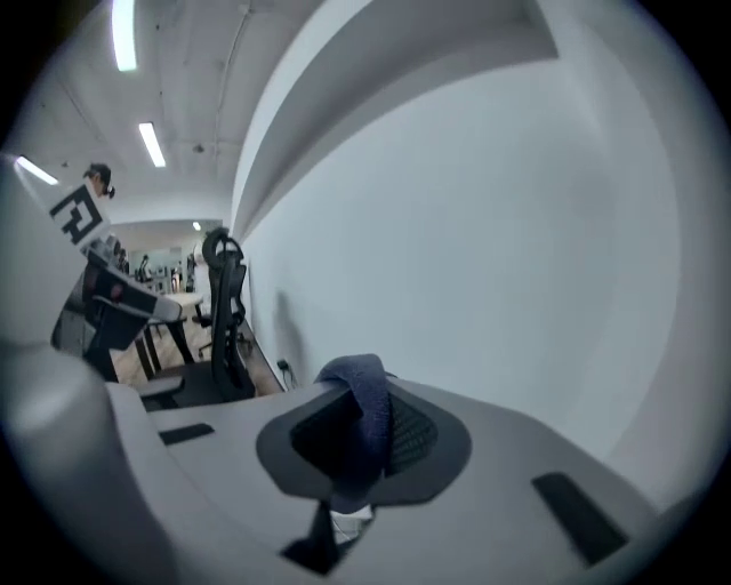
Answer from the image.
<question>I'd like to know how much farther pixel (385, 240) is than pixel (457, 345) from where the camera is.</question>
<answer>8.3 cm.</answer>
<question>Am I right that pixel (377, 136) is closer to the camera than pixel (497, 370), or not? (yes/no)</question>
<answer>No.</answer>
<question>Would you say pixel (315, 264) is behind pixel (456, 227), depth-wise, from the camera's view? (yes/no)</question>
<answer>Yes.</answer>
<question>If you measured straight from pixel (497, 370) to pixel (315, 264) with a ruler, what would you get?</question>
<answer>54.5 cm.</answer>
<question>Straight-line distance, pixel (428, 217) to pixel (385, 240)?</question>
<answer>10.0 cm.</answer>
